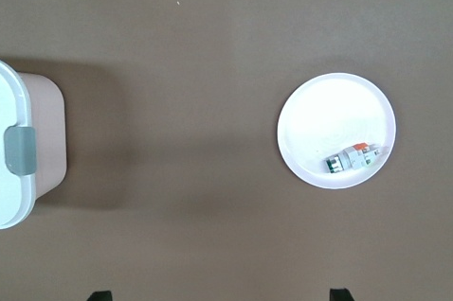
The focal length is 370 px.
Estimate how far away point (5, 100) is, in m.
0.465
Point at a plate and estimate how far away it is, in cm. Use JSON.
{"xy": [336, 112], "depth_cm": 58.5}
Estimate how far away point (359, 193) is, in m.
0.613
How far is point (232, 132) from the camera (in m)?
0.609
